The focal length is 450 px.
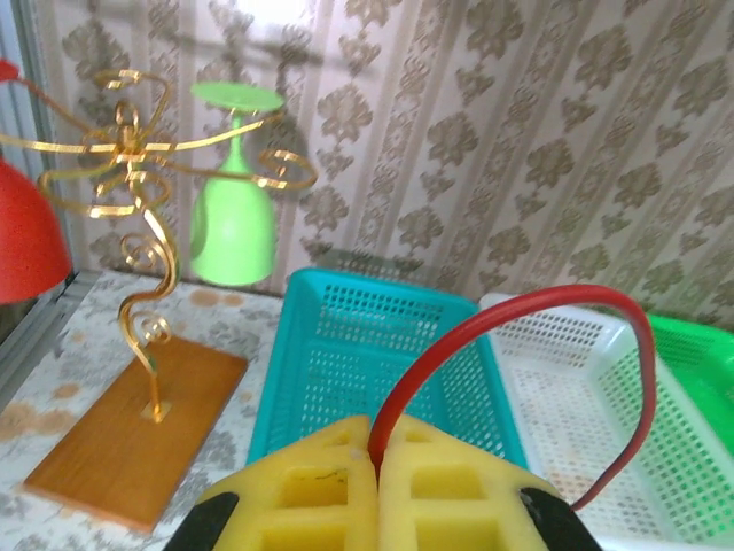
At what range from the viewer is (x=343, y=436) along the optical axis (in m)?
0.082

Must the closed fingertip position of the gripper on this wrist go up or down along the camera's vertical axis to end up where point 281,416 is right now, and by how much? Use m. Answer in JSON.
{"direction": "down", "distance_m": 0.111}

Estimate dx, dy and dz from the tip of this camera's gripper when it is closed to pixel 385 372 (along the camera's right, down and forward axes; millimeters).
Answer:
(19, 99, 525)

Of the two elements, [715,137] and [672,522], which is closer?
[672,522]

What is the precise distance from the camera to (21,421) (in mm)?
446

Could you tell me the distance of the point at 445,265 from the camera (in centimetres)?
69.3

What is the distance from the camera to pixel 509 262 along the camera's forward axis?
0.694 m

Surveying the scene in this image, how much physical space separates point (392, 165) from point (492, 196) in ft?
0.491

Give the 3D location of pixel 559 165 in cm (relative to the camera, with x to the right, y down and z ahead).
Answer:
(25.5, -14.9, 60.3)

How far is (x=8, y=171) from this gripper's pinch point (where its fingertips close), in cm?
37.5

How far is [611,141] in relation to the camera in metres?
0.585

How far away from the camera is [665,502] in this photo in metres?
0.541

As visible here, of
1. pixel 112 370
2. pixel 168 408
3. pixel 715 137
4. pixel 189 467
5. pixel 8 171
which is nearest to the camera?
pixel 8 171

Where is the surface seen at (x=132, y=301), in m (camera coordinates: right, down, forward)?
(-0.205, 0.022, 0.382)

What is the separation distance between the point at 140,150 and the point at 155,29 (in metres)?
0.270

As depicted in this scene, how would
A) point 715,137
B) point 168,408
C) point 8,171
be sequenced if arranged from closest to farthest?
point 8,171 → point 168,408 → point 715,137

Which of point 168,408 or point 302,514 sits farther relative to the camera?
point 168,408

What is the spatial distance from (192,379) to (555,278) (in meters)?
0.556

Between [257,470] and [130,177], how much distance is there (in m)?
0.299

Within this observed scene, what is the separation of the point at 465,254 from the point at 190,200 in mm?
401

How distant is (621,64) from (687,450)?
47.4 centimetres

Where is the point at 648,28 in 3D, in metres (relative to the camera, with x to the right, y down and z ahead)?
(0.317, -0.283, 0.505)

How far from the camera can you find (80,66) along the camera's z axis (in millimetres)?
499

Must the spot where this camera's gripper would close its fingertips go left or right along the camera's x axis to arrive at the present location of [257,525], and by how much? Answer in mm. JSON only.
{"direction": "left", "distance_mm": 17}

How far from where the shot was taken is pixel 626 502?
21.45 inches

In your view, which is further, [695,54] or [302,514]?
[695,54]

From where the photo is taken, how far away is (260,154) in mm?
573
